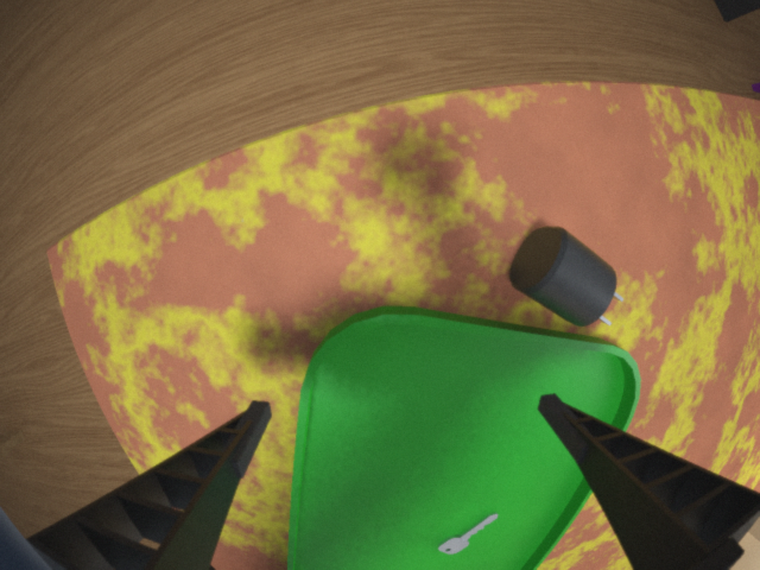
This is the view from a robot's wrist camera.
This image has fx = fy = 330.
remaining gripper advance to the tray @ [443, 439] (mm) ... 42
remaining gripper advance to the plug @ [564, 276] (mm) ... 12
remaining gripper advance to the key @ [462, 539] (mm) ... 35
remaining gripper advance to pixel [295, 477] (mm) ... 27
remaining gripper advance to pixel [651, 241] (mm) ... 53
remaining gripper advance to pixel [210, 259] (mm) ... 46
